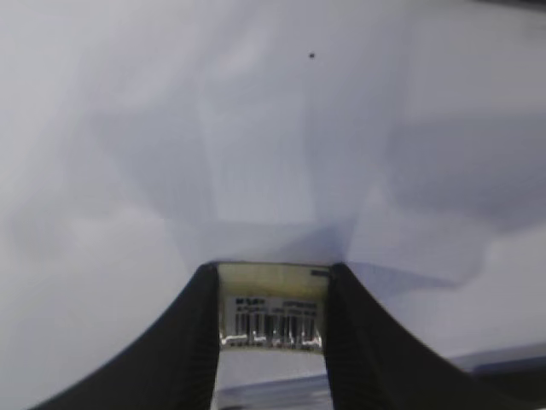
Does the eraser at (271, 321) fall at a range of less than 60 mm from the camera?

No

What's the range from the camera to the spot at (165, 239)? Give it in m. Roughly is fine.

0.12

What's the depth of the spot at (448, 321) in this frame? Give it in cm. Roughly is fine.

13

